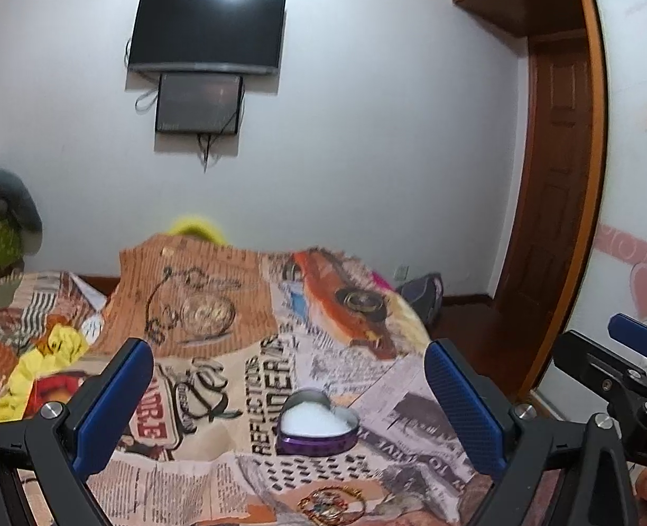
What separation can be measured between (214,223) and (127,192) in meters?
0.473

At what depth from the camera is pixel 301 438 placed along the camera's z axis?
325 mm

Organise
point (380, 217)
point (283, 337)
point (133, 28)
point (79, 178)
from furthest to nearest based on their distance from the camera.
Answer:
point (380, 217)
point (79, 178)
point (133, 28)
point (283, 337)

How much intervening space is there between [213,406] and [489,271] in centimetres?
230.3

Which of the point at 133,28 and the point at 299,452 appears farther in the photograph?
the point at 133,28

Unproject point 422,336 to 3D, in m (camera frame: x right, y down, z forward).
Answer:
(0.269, 0.198, 0.841)

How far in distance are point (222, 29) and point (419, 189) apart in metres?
1.360

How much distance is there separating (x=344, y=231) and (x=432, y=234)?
0.593 metres

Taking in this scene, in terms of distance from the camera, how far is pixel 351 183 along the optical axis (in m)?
1.676

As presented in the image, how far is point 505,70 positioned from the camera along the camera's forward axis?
170.7cm

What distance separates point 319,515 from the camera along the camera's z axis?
0.780 feet

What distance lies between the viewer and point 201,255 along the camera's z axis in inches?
33.45

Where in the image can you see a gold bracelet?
(332,506)

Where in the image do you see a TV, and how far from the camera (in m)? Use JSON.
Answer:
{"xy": [209, 35], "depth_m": 1.152}

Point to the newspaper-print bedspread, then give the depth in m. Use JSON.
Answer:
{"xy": [224, 374], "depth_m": 0.484}

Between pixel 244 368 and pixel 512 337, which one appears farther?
pixel 512 337

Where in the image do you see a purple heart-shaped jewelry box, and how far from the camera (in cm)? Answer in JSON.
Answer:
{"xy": [318, 423], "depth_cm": 36.4}

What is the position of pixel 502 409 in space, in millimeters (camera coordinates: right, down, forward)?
(51, 41, 75)

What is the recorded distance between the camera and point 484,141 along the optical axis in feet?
6.005

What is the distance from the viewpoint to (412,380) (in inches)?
19.39

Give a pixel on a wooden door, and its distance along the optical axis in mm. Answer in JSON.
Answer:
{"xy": [557, 184], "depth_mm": 1617}

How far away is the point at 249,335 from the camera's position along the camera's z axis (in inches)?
26.11
